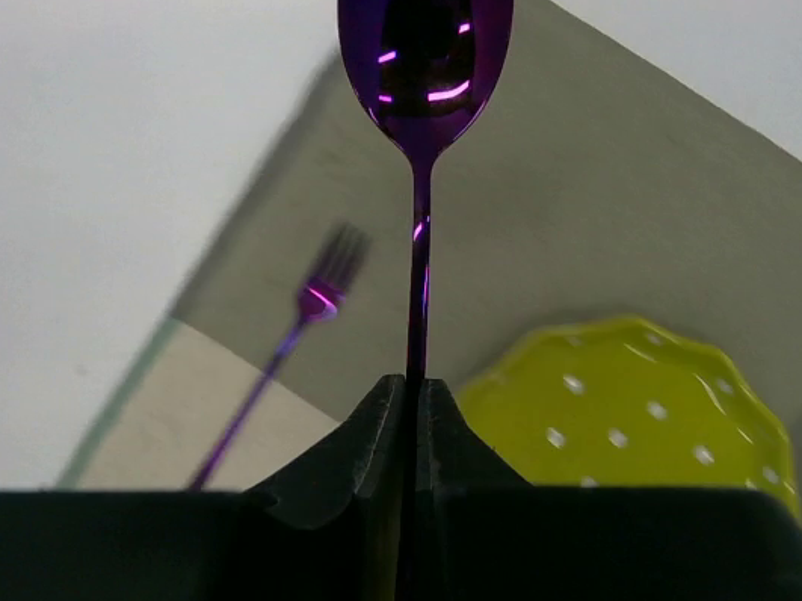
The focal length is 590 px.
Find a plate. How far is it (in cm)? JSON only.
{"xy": [618, 402], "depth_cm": 32.2}
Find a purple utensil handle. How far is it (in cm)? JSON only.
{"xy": [283, 351], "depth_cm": 33.3}
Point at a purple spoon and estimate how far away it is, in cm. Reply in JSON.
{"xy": [423, 14], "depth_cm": 12.5}
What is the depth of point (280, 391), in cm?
33.2
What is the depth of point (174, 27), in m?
0.342
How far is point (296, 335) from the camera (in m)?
0.333
